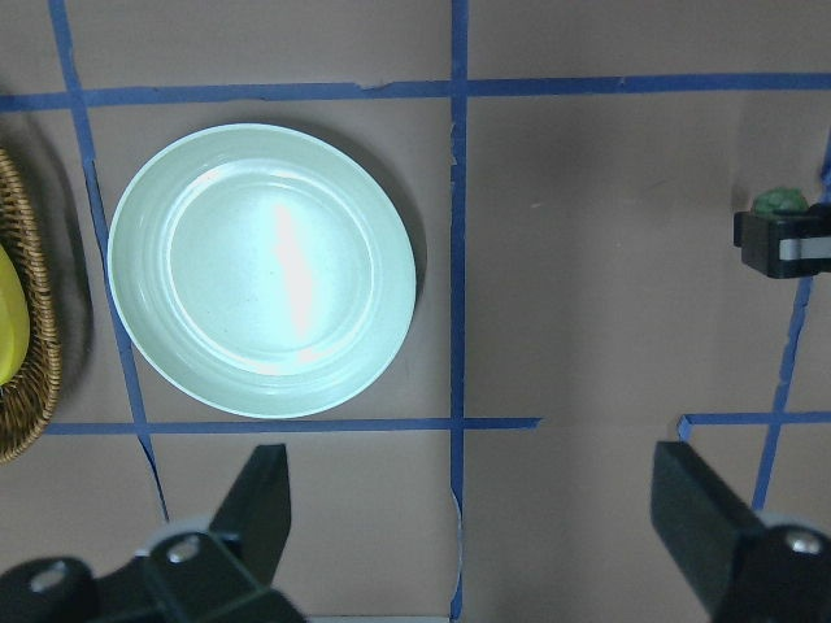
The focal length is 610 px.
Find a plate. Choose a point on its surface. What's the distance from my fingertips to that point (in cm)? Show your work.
Where the fingertips would meet: pixel (469, 457), depth ≈ 15.9 cm
Plate: pixel (261, 269), depth ≈ 40.6 cm
Ahead = object depth - fingertip depth = 40.6 - 15.9 = 24.7 cm
Right of the fingertips ≈ -12.1 cm
Down from the fingertips ≈ -6.6 cm
Distance = sqrt(ahead^2 + right^2 + down^2) = sqrt(24.7^2 + (-12.1)^2 + (-6.6)^2) = 28.3 cm
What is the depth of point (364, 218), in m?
0.387
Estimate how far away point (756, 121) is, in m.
0.377
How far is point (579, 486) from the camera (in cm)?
47.4
